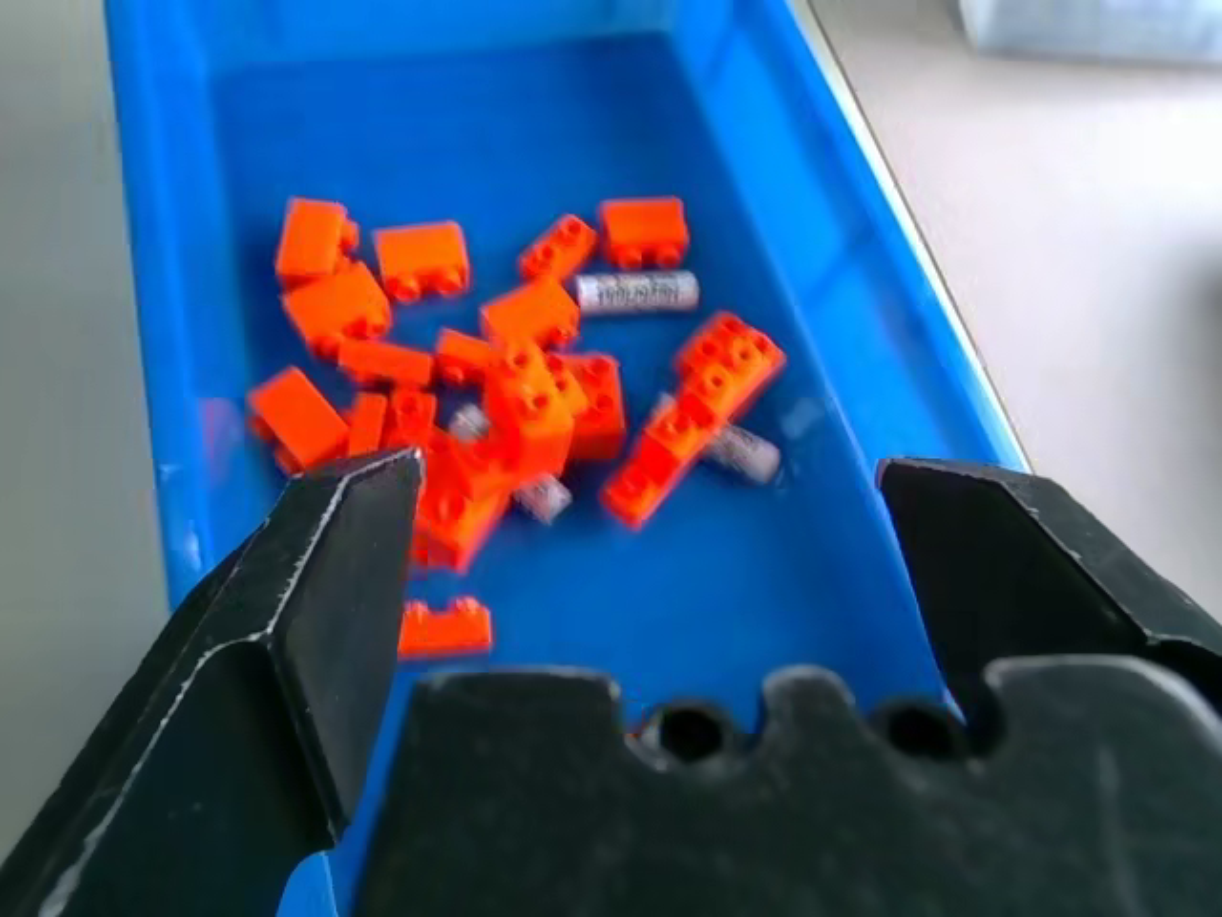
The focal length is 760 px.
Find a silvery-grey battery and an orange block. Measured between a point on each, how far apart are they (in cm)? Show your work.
Silvery-grey battery: pixel (655, 291), depth ≈ 27.4 cm
Orange block: pixel (422, 258), depth ≈ 26.1 cm
Gap in the image plane ≈ 8.2 cm
Depth gap = 27.4 − 26.1 = 1.3 cm
Total distance = √(gap in the image plane² + depth gap²) = √(8.2² + 1.3²) = 8.3 cm
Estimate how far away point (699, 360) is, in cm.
25.5
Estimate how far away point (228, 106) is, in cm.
28.5
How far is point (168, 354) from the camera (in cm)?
19.6
